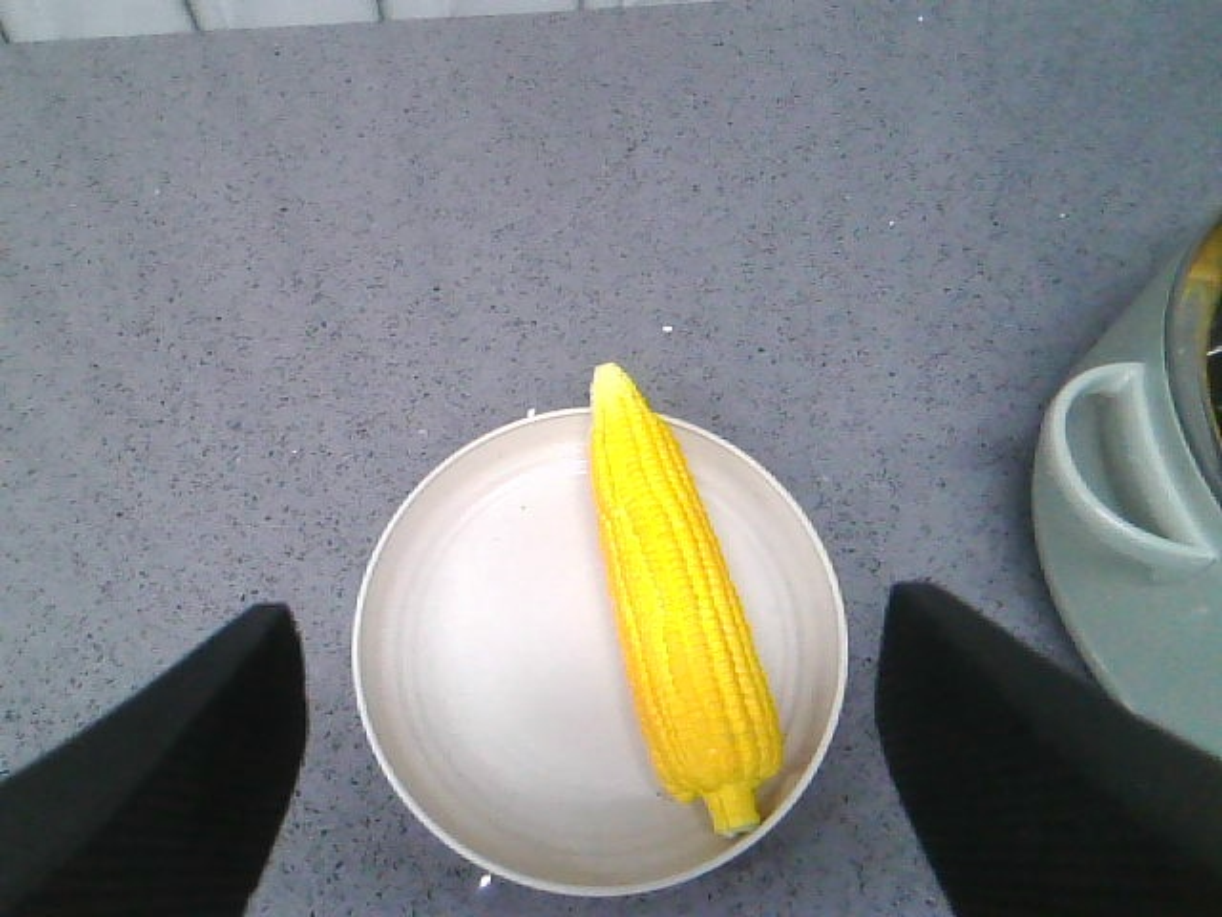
How long is the cob at (x=707, y=711) at its longest point? ~7.6 in
depth check: the pale green electric pot at (x=1127, y=486) vs the white plate at (x=493, y=698), which is farther the white plate
Planning a pinch grasp: is the cob at (x=707, y=711) narrower than the 1 in finger gap? no
How far is it from the white plate at (x=493, y=698) over to the cob at (x=707, y=711)? ~3.7 in
The cob at (x=707, y=711) is how far from the camera? ~13.3 in
